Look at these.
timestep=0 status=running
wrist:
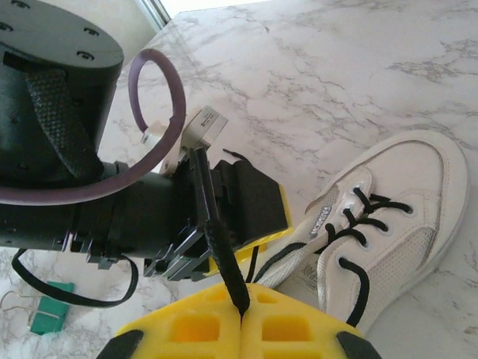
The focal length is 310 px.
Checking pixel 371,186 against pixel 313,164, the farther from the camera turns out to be pixel 313,164.
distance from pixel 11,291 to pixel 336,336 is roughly 458 mm
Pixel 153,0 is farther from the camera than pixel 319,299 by 587 mm.
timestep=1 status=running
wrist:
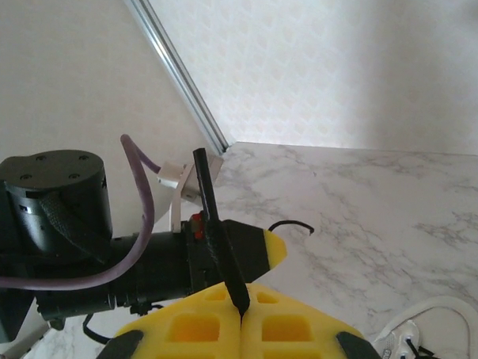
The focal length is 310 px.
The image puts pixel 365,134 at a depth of 614 mm.
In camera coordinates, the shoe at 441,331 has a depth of 301 mm.
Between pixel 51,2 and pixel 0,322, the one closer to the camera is pixel 0,322.
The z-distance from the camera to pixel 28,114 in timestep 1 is 632 mm.
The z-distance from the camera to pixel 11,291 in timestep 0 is 387 mm.
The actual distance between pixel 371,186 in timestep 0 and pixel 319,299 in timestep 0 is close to 86 mm.
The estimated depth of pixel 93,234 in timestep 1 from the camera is 201 mm.
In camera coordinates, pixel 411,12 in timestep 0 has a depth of 370 mm.
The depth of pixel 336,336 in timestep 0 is 62 mm.
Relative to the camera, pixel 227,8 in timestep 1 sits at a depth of 612 mm.
